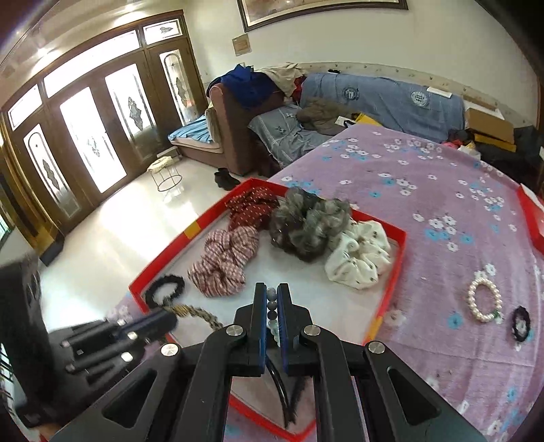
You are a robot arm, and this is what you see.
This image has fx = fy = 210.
Prompt: the depth at the point at (132, 189)?
Response: Somewhere near 2.49 metres.

Prompt: Distance from the point at (258, 104) to the point at (413, 287)?
Response: That's roughly 1.78 metres.

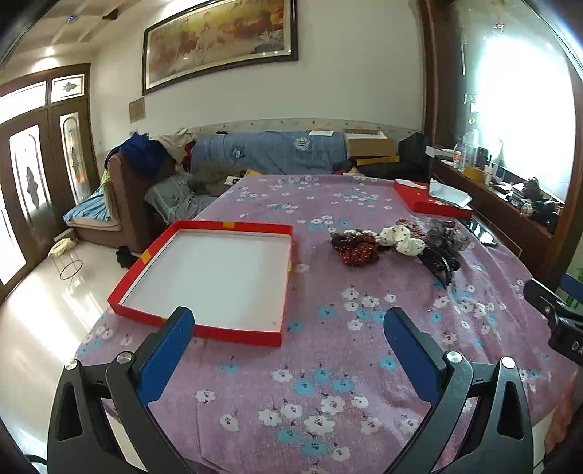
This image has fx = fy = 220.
Prompt: the depth at the point at (256, 424)?
Response: Somewhere near 0.16 metres.

Prompt: Distance from the point at (374, 124) to the point at (341, 261)?
Response: That's roughly 1.82 metres.

